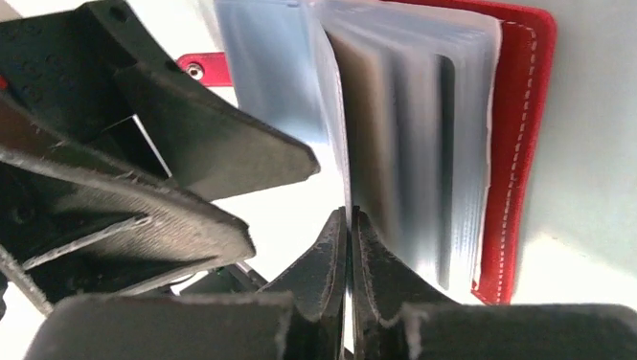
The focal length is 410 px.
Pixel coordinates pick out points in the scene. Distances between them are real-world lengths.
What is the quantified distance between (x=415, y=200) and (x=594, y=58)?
6.1cm

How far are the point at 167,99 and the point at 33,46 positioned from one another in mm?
52

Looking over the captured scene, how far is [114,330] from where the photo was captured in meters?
0.033

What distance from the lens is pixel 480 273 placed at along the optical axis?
143 mm

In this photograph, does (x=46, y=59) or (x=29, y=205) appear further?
(x=46, y=59)

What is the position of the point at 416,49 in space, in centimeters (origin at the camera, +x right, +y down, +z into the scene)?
(2.5, -3.3, 10.2)

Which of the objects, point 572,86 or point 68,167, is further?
point 68,167

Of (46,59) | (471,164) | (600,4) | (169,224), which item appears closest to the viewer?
(600,4)

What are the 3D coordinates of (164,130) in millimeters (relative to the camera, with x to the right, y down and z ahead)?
(-69, -22, 193)

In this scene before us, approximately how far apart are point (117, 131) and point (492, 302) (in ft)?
0.569

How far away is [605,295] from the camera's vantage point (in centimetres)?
10.9

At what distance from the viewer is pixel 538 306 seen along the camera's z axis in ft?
0.103

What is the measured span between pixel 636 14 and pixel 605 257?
62mm

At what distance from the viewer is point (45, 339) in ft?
0.109

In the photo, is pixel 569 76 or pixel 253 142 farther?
pixel 253 142

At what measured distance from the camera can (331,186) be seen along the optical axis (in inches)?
8.45

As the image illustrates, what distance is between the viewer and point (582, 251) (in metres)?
0.109

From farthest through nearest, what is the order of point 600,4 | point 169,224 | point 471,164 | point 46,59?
point 46,59, point 169,224, point 471,164, point 600,4

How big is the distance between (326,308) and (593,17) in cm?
8.1

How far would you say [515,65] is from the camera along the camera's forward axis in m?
0.099

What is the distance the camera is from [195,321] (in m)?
0.033

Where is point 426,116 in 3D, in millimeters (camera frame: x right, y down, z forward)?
(30, -17, 110)
